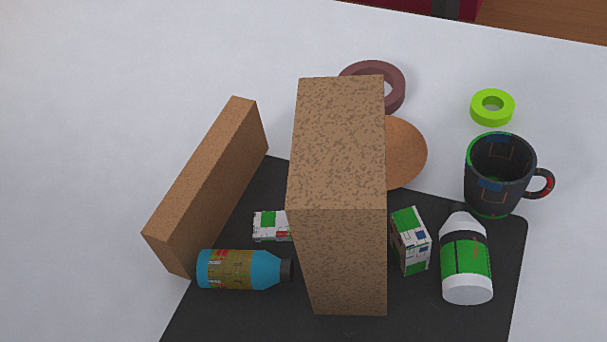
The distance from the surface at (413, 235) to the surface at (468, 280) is 7.8 centimetres.
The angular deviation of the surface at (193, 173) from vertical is 90 deg.
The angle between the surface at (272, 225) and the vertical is 90 deg.
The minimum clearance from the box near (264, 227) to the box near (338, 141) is 3.6 centimetres.
